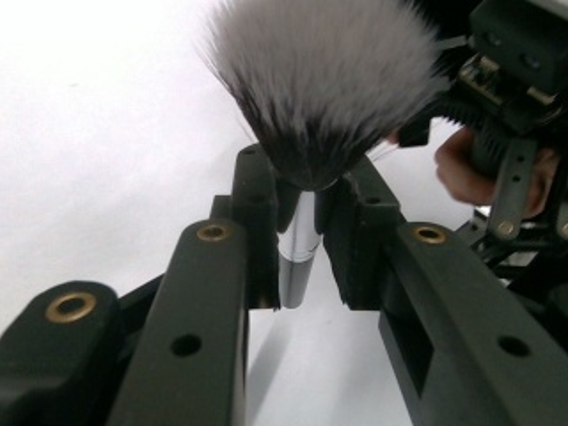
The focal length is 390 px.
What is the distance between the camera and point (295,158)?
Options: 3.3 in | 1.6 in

3.3 in

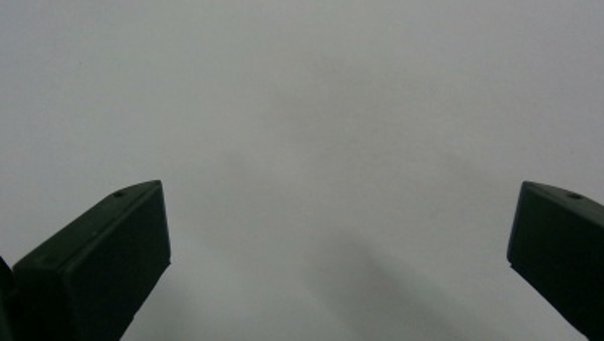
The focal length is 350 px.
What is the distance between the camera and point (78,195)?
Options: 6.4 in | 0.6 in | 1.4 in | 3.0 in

6.4 in

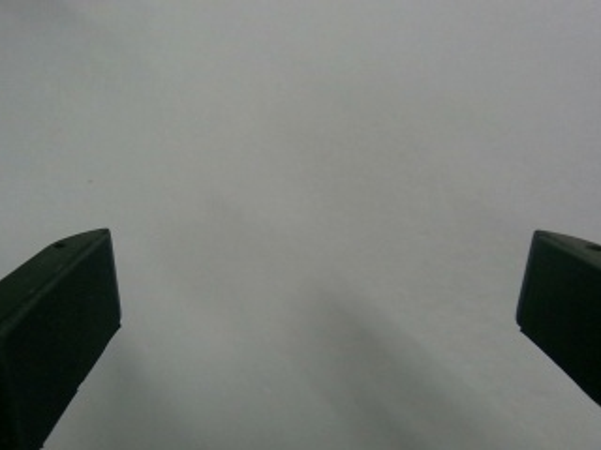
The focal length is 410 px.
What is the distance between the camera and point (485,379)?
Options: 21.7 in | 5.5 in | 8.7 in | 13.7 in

5.5 in

